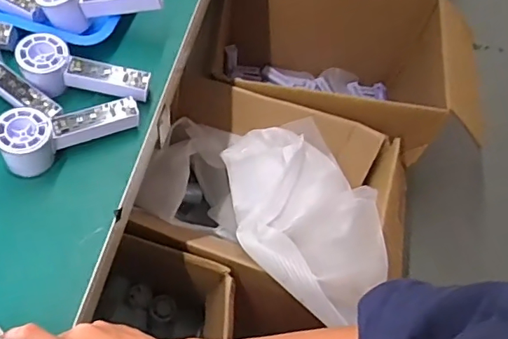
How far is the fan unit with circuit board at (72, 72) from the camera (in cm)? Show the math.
Edges: (14, 49), (146, 101)
Actual size ≈ 16.8 cm
Apparent size = sqrt((146 - 14)^2 + (101 - 49)^2) = 142 px
Focal length ≈ 500 px
Depth = focal length * actual size / apparent size = 500 * 16.8 / 142 = 59.2 cm
